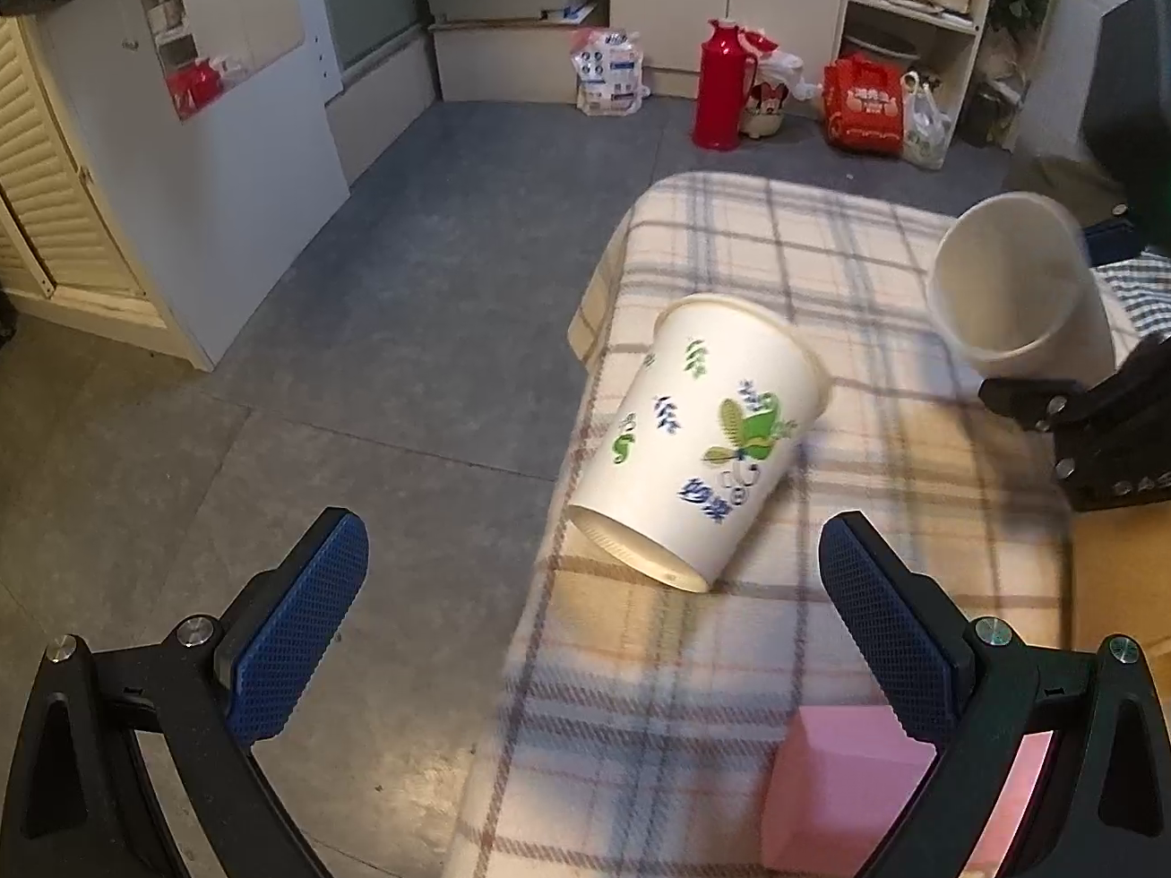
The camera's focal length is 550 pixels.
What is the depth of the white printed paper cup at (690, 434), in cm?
17.6
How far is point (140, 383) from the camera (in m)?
0.893
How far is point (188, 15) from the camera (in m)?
0.632
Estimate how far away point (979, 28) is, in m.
1.206
